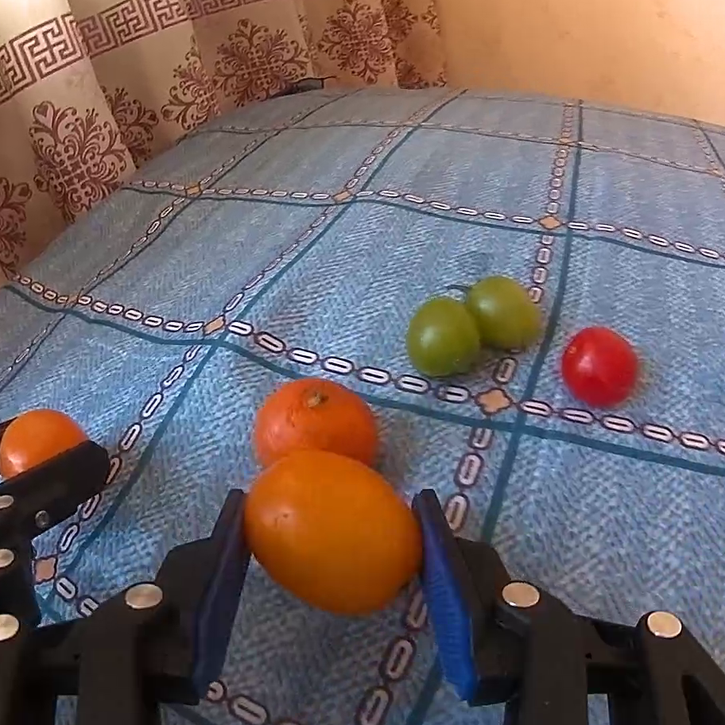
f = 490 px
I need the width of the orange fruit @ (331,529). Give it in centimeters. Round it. 4cm
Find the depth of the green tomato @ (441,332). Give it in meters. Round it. 0.17m
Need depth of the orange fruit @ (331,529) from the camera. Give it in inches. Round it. 4in
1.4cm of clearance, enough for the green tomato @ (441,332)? no
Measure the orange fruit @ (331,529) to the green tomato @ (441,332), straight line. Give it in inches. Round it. 4in
